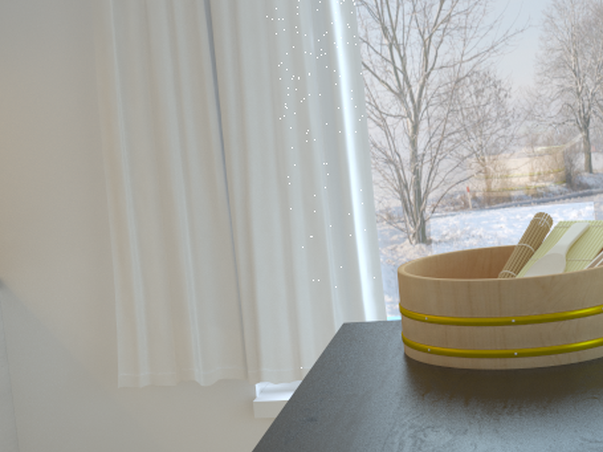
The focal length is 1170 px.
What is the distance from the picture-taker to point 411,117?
10.8 feet

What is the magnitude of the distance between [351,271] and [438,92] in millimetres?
559

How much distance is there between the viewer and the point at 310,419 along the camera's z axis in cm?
160

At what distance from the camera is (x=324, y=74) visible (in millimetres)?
3198

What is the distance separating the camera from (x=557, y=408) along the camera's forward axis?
5.06 ft

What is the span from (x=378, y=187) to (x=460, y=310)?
61.7 inches

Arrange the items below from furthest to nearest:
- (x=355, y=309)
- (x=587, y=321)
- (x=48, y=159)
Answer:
(x=48, y=159)
(x=355, y=309)
(x=587, y=321)

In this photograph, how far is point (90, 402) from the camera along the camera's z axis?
3.48m

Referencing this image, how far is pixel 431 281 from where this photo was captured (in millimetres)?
1827

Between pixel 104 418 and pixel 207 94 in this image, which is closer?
pixel 207 94

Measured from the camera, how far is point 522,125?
3252mm

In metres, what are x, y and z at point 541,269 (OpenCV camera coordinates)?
(0.40, 0.07, 1.98)

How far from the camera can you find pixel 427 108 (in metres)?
3.29

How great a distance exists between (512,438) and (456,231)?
1.91m

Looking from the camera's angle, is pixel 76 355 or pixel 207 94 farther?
pixel 76 355

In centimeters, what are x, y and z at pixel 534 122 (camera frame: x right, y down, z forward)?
(64, -28, 325)

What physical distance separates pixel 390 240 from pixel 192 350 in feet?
2.11

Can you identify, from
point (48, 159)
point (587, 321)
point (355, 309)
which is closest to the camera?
point (587, 321)

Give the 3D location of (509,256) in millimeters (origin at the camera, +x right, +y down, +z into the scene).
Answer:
(373, 55, 2117)

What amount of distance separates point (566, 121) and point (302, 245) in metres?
0.80

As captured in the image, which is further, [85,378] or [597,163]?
[85,378]

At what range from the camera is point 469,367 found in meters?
1.80

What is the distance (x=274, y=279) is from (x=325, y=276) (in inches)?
5.5
